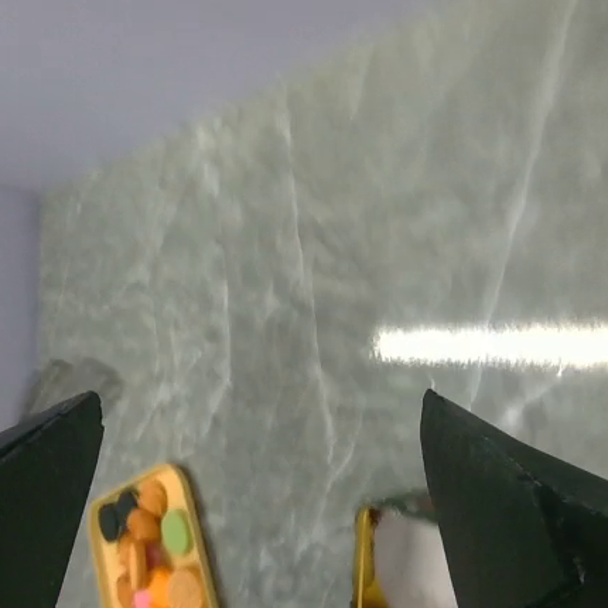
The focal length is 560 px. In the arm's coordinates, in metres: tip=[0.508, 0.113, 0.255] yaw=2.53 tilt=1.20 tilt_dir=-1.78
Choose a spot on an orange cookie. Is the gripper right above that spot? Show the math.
Orange cookie: at (184, 587)
Spot straight below the gripper: (565, 416)
Offset right in the picture ≈ -0.348 m
Offset up in the picture ≈ -0.159 m
Picture right, in the arm's axes = (cos(yaw), sin(yaw)) = (cos(2.53), sin(2.53)) = (-0.819, 0.574)
Picture up, in the arm's axes = (-sin(yaw), cos(yaw)) = (-0.574, -0.819)
Move = offset right * picture right + offset up * picture up = -0.348 * (-0.819, 0.574) + (-0.159) * (-0.574, -0.819) = (0.376, -0.070) m
Goal = tip + move = (0.508, 0.113) + (0.376, -0.070) = (0.884, 0.043) m
Distance to move = sqrt(0.376^2 + (-0.070)^2) = 0.382 m
Lined up (within 0.02 m)? 0.382 >= 0.02, so no
